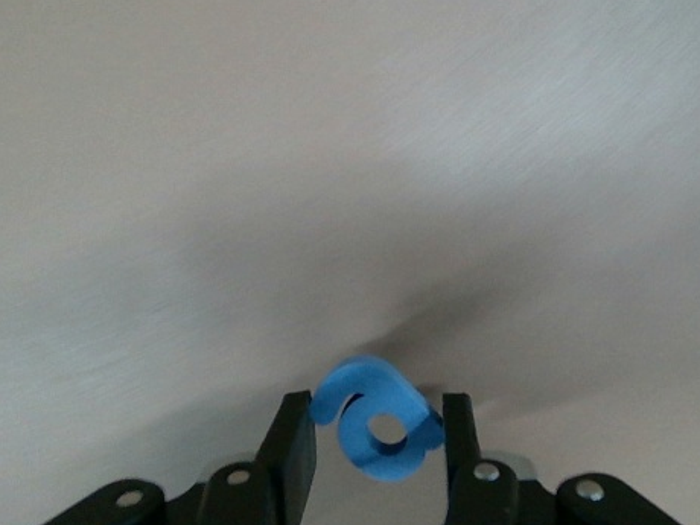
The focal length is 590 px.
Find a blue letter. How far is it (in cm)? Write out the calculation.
Position in the image: (373, 417)
Endpoints: (330, 372), (422, 463)
Apparent span = sqrt((422 - 330)^2 + (463 - 372)^2) = 129 px
Physical span: about 3.4 cm
Distance from the camera = focal length * physical span / apparent span = 590 * 3.4 / 129 = 15.6 cm
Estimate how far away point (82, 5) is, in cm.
16.8
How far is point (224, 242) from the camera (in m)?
0.17
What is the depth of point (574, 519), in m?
0.10
